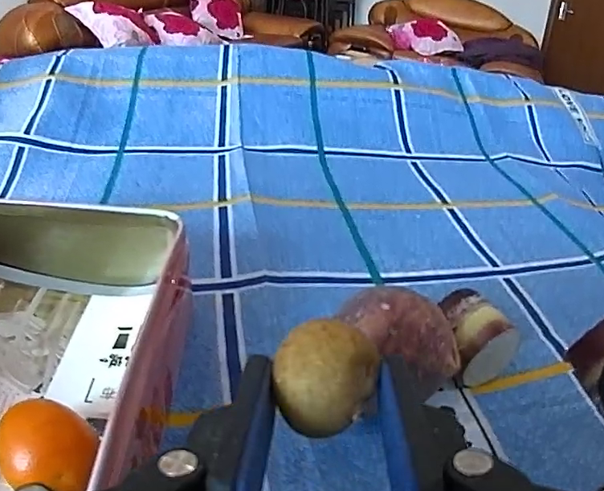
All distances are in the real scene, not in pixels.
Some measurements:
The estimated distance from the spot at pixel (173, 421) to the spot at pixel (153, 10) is 290 centimeters.
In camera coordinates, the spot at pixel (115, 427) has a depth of 11 centimeters.
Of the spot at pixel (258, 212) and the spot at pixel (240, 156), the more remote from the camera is the spot at pixel (240, 156).
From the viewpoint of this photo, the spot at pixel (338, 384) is 11 centimeters away.
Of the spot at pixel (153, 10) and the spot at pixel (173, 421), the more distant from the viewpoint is the spot at pixel (153, 10).
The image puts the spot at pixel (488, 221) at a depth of 32 centimeters.
